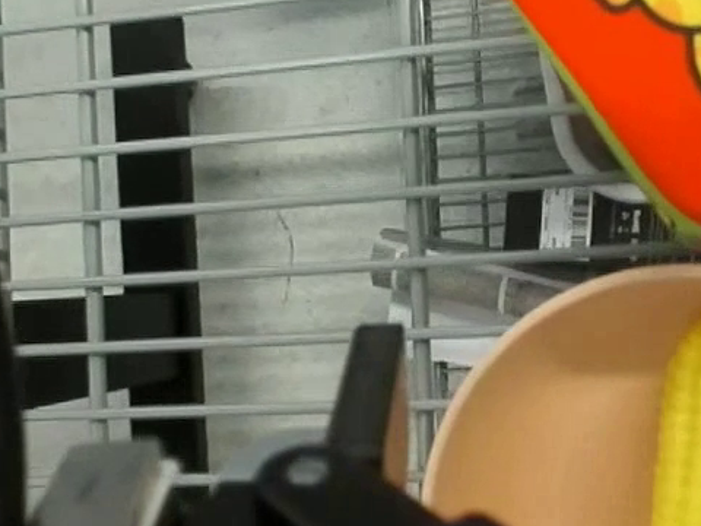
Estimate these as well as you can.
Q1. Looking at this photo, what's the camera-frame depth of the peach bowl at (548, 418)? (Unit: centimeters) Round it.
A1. ~27 centimetres

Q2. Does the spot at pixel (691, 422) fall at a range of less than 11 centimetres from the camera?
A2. no

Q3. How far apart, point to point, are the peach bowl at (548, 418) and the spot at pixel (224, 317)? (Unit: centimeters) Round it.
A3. ~85 centimetres

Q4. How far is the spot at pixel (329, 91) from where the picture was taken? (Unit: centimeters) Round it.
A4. ~104 centimetres

